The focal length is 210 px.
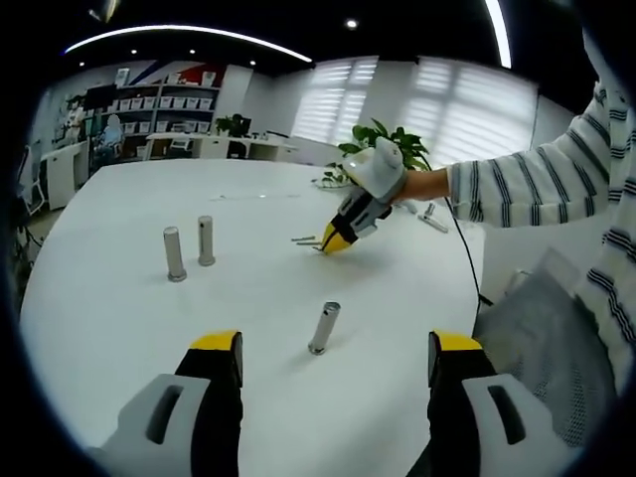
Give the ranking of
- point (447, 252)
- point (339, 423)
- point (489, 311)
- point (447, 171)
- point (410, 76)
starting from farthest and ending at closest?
point (410, 76)
point (447, 252)
point (489, 311)
point (447, 171)
point (339, 423)

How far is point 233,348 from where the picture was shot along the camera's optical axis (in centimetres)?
8.2

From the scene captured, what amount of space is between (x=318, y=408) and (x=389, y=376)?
84mm

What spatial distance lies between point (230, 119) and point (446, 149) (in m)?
3.05

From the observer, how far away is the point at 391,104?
95.46 inches

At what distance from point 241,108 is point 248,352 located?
5.61m

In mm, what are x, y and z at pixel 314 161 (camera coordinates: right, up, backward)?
(-327, 1442, -3529)

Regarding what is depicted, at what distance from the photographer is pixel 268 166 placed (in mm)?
978

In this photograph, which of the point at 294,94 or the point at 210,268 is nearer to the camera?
the point at 210,268

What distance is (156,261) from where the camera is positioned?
0.21 m

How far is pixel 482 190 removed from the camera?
0.822 feet

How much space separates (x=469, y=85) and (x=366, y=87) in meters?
1.61

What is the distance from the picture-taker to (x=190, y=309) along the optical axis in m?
0.18

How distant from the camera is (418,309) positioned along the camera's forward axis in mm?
298

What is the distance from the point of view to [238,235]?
34.1 centimetres

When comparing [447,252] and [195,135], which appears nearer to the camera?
[447,252]

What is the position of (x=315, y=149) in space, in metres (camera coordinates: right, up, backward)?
(-0.311, 1.662, -3.485)
